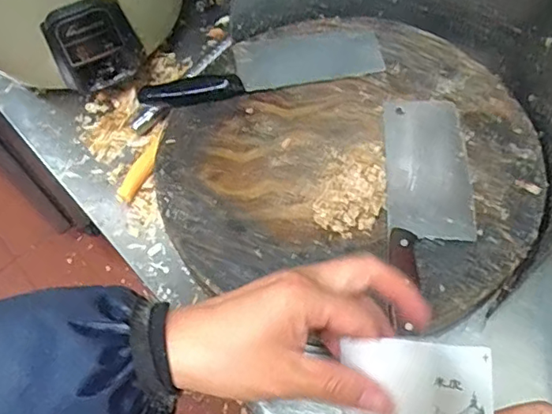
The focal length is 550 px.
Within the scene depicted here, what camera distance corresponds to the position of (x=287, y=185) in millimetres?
618

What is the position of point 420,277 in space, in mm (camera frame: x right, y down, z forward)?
(144, 70, 542)

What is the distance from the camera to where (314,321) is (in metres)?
0.27

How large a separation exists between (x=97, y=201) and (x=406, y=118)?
0.40 meters

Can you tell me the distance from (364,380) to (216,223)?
36.5 centimetres

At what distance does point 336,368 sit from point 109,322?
111mm

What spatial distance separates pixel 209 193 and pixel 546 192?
0.36 meters

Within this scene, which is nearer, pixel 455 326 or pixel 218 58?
pixel 455 326

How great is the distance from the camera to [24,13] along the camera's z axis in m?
0.69

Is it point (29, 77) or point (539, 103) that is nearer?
point (539, 103)

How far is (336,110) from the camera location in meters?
0.65

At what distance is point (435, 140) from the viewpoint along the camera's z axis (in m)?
0.62

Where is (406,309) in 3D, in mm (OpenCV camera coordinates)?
(70, 55, 294)

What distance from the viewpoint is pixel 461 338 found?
1.927 feet

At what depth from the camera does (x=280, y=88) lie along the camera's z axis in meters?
0.68

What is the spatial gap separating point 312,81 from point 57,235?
3.681 ft

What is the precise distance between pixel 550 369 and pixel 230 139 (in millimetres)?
429

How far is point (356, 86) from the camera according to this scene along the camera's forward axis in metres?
0.67

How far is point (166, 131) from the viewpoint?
0.67 m

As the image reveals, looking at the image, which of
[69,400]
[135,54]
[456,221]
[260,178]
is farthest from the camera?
[135,54]

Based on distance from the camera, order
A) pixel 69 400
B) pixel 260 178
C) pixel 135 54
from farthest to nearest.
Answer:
1. pixel 135 54
2. pixel 260 178
3. pixel 69 400

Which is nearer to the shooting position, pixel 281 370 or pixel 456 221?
pixel 281 370

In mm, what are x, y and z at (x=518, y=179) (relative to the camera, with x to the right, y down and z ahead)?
(263, -30, 591)
